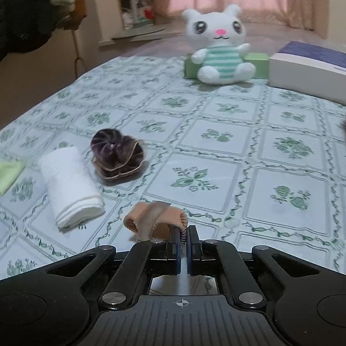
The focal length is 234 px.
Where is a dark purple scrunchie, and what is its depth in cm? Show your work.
Position in the image: (117, 155)
Endpoints: (92, 157), (143, 149)
Span in the image = √((143 − 92)² + (157 − 149)²) = 52 px
Physical span ≈ 5.7 cm
Distance from the camera = focal length × physical span ÷ span in the image = 234 × 5.7 ÷ 52 = 25.6 cm
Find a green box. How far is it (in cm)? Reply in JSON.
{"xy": [257, 63], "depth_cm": 43.4}
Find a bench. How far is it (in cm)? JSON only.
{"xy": [214, 153], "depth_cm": 27.0}
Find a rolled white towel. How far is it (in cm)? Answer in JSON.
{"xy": [69, 186], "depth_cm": 20.9}
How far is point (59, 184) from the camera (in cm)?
21.2
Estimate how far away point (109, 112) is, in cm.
37.9
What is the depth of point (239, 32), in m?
0.383
